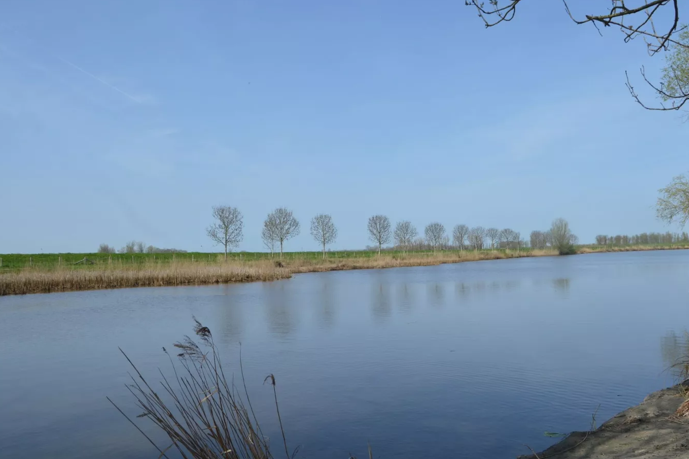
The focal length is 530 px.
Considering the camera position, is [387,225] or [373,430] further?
[387,225]

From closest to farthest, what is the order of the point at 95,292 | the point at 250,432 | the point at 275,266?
the point at 250,432, the point at 95,292, the point at 275,266

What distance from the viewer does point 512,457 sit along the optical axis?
3995 millimetres

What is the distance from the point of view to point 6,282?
22.6 meters

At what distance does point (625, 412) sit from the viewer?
14.9 ft

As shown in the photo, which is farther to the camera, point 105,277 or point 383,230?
point 383,230

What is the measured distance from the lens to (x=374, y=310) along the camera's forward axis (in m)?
14.1

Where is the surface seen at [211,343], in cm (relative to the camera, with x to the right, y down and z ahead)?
(-83, 71, 335)

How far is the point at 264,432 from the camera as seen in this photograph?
4.96 meters

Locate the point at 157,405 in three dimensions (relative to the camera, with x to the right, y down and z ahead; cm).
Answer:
(-221, 209, 637)

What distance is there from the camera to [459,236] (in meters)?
73.3

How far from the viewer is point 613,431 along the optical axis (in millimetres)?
3982

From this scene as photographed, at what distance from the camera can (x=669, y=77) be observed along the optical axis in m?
12.6

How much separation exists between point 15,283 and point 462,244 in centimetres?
5814

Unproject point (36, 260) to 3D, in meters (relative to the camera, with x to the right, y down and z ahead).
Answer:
(-23.43, 2.39, 41.45)

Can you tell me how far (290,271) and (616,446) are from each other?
117 feet

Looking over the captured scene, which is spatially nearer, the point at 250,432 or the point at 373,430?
the point at 250,432

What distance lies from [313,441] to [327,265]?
122 ft

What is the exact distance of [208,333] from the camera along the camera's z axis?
125 inches

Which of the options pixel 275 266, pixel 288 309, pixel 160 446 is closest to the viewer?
pixel 160 446

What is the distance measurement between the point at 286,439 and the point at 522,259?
2188 inches

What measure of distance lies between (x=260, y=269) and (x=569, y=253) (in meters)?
53.1

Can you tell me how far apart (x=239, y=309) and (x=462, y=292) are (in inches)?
313
